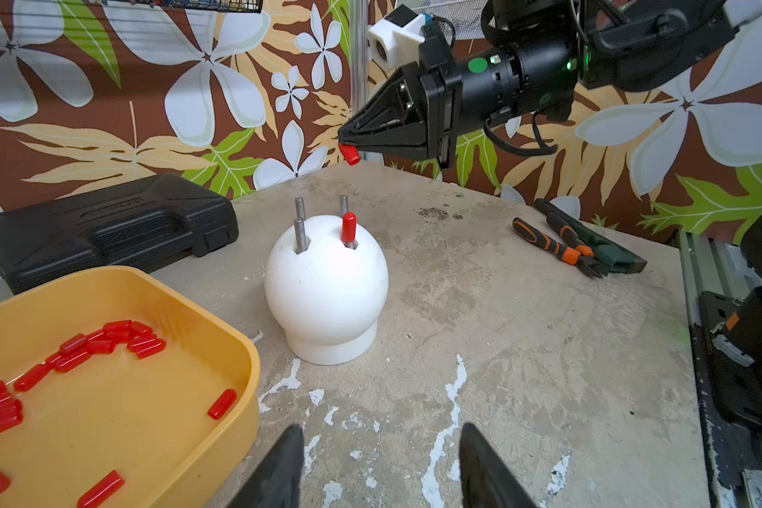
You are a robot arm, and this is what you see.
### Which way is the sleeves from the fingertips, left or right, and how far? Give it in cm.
26.5 cm left.

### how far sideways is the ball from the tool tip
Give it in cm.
4.6 cm left.

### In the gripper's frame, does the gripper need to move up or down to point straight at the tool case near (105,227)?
Down.

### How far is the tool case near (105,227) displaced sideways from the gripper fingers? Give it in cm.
32.8 cm left.

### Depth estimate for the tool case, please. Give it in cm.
36.2 cm.

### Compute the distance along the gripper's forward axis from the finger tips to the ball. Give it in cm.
15.6 cm.

